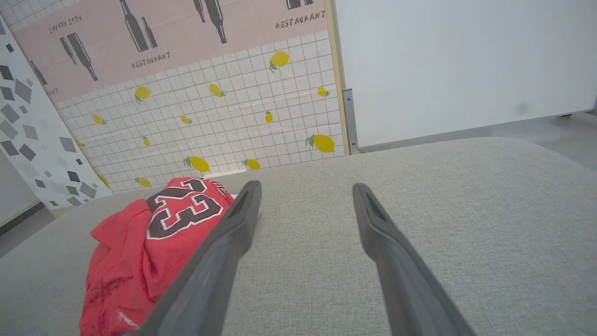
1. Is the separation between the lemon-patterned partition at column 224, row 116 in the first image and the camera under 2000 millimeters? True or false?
true
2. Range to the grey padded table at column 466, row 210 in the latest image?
272 millimeters
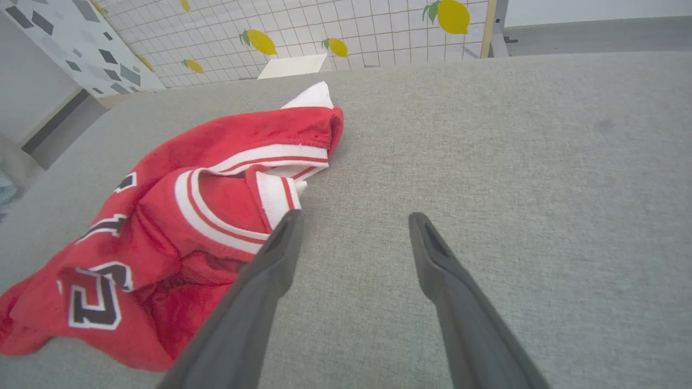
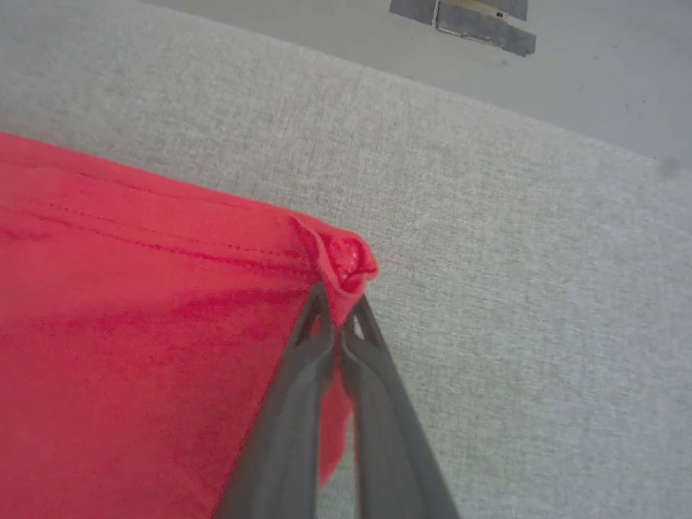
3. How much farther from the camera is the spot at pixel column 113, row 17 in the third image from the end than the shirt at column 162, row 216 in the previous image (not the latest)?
649 millimeters
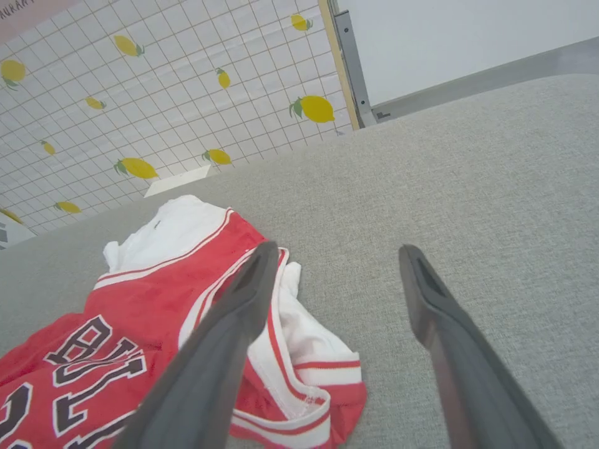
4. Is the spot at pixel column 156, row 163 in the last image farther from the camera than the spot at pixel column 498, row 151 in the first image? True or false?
true
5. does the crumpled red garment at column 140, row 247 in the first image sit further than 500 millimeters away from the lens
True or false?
false
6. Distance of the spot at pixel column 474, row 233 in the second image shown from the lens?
184 millimeters
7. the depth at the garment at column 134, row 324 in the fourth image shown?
241 millimeters
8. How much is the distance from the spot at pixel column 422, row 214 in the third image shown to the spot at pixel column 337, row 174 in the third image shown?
41 millimeters
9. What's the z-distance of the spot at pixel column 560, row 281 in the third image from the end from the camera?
157 millimeters
